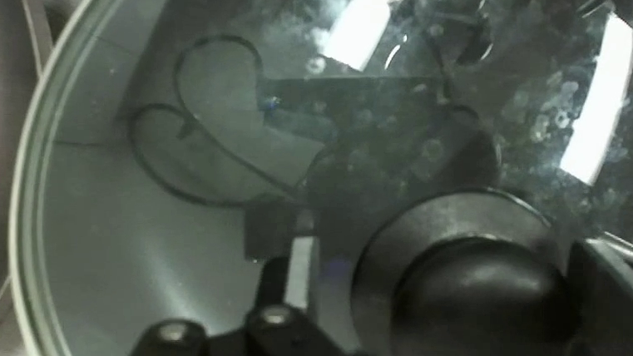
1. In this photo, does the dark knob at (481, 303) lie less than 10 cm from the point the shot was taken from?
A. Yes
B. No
B
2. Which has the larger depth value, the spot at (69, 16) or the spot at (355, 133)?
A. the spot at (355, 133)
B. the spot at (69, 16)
B
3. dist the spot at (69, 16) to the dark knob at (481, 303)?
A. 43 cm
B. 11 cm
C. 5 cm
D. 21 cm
D
